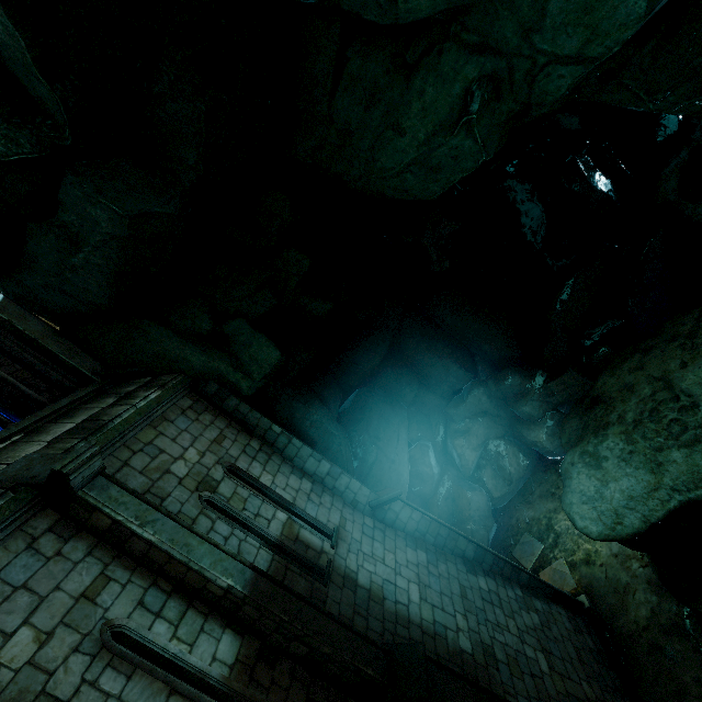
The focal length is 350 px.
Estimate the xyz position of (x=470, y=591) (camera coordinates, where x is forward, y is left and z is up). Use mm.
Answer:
(9133, -3097, -6265)

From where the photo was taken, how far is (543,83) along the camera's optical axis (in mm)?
5312

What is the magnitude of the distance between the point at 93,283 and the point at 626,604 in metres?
16.1

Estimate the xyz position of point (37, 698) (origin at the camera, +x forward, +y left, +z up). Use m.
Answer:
(3.87, 3.45, -3.83)

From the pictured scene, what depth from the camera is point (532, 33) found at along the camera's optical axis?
461 centimetres

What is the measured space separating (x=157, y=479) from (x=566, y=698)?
10.2m

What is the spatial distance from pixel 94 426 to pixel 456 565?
9460 millimetres

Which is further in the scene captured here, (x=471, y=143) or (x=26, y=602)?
(x=471, y=143)

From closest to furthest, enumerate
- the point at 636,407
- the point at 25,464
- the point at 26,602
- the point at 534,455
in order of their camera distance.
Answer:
the point at 26,602
the point at 25,464
the point at 636,407
the point at 534,455

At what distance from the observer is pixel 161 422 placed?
768 cm

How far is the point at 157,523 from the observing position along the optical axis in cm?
548

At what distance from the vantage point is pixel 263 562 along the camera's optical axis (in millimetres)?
6676

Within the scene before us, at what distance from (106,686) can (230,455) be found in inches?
167

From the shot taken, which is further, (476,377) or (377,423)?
(476,377)

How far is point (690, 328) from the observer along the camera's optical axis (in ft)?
24.3

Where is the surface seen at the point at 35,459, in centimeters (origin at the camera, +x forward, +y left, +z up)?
(558, 502, -172)

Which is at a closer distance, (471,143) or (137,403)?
(471,143)

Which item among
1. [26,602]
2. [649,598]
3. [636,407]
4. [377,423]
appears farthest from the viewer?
[377,423]

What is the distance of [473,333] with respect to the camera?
54.9ft

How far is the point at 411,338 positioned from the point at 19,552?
14.5 m

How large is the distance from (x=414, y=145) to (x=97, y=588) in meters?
9.09

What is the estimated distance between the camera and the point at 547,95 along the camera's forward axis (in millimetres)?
5547

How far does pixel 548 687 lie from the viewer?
796cm
